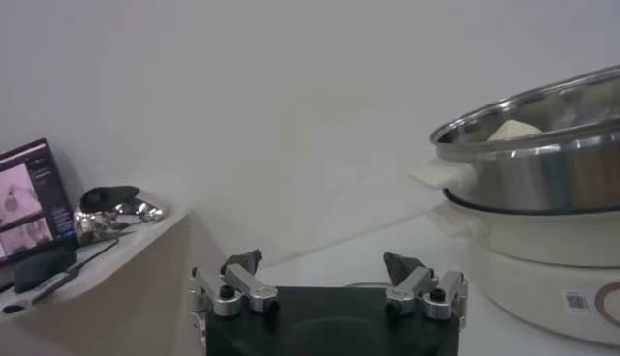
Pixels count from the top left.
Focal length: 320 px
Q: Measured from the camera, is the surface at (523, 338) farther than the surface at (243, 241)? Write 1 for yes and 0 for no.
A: 0
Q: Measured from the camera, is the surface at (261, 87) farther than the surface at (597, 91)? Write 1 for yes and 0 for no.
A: 1
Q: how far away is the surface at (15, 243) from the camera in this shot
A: 28.6 inches
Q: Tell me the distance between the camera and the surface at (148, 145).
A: 28.2 inches
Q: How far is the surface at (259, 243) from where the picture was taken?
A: 30.0 inches
